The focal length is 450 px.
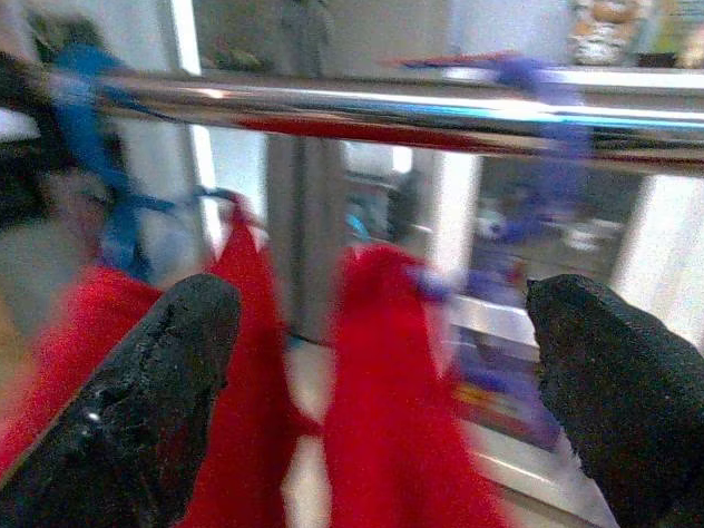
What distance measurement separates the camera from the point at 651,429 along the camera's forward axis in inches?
2.52

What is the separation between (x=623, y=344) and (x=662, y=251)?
75.5 cm

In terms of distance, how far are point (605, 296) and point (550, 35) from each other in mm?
1084

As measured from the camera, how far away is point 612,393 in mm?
72

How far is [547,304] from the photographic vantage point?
95mm

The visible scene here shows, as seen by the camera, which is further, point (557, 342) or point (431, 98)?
point (431, 98)

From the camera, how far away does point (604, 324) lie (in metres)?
0.08

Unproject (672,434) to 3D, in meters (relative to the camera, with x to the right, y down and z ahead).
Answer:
(0.044, 0.023, 0.061)

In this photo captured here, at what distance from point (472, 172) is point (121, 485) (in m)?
0.78

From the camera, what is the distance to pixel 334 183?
114.8 cm

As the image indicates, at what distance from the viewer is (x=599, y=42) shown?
89.9 cm

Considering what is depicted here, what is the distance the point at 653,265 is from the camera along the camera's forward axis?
0.69 metres

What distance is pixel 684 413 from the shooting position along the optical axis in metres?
0.06

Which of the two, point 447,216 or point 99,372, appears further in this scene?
point 447,216

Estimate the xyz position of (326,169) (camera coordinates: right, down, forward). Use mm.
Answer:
(-63, -241, 1143)

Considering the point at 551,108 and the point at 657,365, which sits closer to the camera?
the point at 657,365
